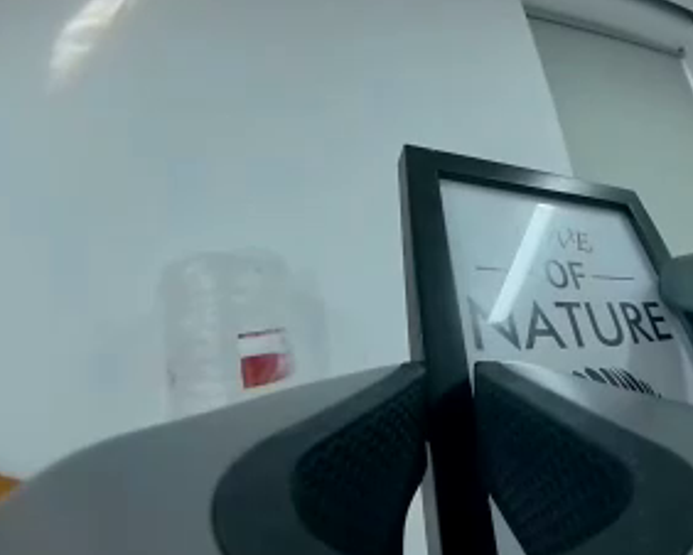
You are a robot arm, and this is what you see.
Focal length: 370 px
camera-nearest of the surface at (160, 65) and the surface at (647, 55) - The surface at (160, 65)
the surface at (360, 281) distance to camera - 106.8 centimeters
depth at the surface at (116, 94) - 108.7 centimeters
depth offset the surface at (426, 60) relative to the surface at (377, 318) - 16.4 centimeters
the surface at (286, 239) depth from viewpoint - 101.2 centimeters
